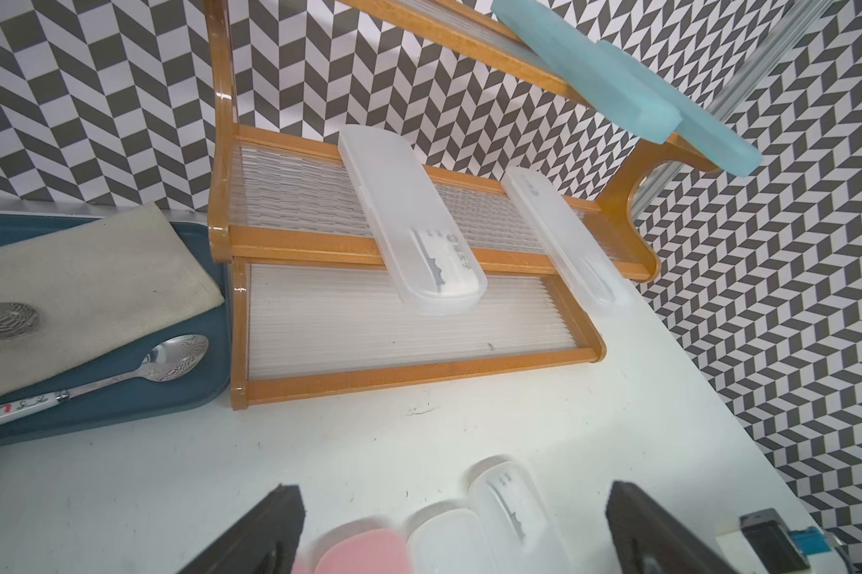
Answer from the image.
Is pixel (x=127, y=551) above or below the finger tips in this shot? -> Pixel (x=127, y=551) appears below the finger tips in the shot.
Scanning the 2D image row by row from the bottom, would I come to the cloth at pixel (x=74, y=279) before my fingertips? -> No.
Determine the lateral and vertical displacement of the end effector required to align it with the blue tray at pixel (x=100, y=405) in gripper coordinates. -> In the end effector's frame, pointing the fingers straight at the blue tray at pixel (x=100, y=405) calls for a shift of 27.6 centimeters left and 9.8 centimeters down.
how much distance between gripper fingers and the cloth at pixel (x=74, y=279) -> The gap between the jaw tips and the cloth at pixel (x=74, y=279) is about 39.8 centimeters.
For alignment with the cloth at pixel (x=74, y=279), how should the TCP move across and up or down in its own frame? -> The sideways and vertical offset from the gripper's axis to the cloth at pixel (x=74, y=279) is 33.4 centimeters left and 2.5 centimeters down.
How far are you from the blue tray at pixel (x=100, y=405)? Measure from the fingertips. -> The Euclidean distance from the gripper fingertips to the blue tray at pixel (x=100, y=405) is 32.5 centimeters.
